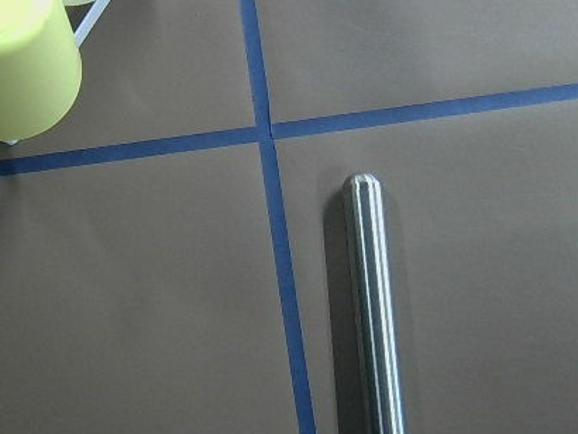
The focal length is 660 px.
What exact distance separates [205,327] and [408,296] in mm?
123

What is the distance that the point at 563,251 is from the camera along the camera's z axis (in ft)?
1.34

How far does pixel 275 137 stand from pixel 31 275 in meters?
0.17

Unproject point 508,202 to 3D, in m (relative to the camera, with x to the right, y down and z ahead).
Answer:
(0.133, -0.009, 0.410)

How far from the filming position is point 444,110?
412mm

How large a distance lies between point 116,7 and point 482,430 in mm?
338

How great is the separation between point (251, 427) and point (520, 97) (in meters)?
0.26

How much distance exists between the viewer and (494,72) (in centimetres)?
41.6

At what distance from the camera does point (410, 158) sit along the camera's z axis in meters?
0.41

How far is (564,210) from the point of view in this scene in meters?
0.41

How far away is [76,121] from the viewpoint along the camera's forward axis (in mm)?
391

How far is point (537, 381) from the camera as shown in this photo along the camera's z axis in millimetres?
402

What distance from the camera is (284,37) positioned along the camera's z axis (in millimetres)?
406

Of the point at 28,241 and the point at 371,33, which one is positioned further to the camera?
the point at 371,33

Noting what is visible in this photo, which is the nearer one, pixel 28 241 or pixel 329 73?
pixel 28 241

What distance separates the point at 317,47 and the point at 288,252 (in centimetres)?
12.7

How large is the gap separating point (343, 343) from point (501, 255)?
0.11 metres

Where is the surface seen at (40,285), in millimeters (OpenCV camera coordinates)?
(-148, 41, 380)

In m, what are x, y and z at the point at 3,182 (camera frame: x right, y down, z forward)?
(-0.171, -0.021, 0.384)

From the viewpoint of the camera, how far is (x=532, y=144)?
414mm
